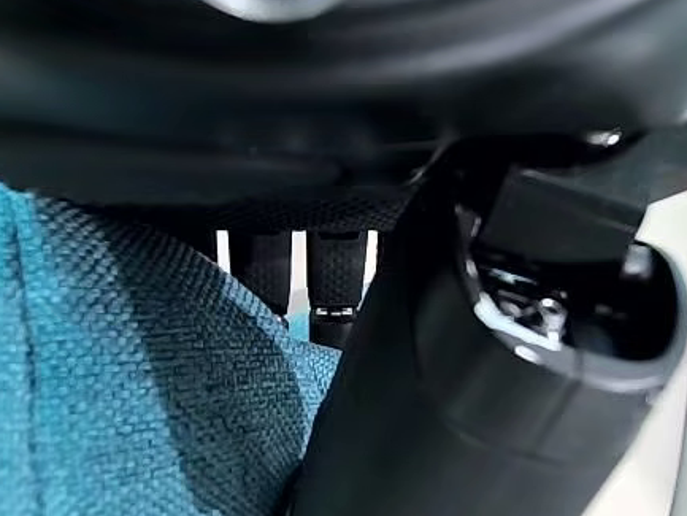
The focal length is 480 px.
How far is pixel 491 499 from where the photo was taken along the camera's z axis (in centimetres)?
6.4

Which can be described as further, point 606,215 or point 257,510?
point 257,510

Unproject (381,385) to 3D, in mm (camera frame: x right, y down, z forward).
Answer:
(5, 18, 69)

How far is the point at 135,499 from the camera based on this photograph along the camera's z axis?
73 millimetres

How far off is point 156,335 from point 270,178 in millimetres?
31

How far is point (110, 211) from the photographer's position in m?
0.071

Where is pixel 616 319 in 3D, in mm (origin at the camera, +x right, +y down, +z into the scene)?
(34, 8, 61)

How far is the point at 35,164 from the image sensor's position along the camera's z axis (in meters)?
0.060

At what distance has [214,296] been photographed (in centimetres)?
8.1

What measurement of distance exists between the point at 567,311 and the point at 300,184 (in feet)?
0.128

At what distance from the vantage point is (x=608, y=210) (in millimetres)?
61

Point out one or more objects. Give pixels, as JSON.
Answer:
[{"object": "cloth", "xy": [118, 421]}]

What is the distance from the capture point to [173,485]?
7.5cm

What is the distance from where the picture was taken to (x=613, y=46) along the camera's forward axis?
0.054 metres

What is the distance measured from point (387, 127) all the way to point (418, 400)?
3.6 centimetres

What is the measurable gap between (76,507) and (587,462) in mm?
73

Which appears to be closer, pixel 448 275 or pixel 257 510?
pixel 448 275
